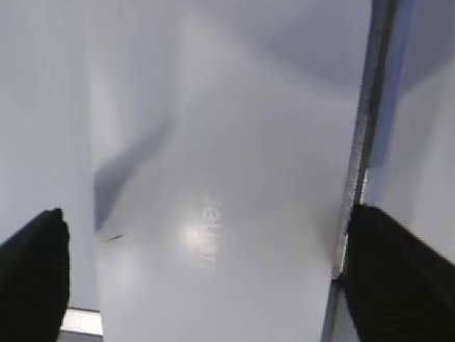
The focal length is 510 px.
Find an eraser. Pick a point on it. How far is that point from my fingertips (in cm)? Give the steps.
Where the fingertips would meet: at (205, 239), depth ~ 12.1 cm
Eraser: at (229, 162), depth ~ 11.9 cm
Forward = object depth - fingertip depth = 11.9 - 12.1 = -0.2 cm
Right of the fingertips ~ 0.6 cm
Down from the fingertips ~ -1.8 cm
Distance = sqrt(forward**2 + right**2 + down**2) = sqrt((-0.2)**2 + 0.6**2 + (-1.8)**2) = 1.9 cm
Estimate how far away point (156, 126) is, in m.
0.118
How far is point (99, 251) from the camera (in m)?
0.133
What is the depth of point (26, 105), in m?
0.160
